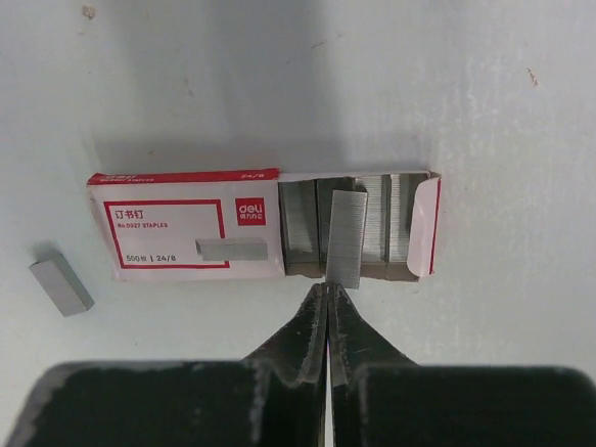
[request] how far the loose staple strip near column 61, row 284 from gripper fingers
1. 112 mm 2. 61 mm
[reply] 1
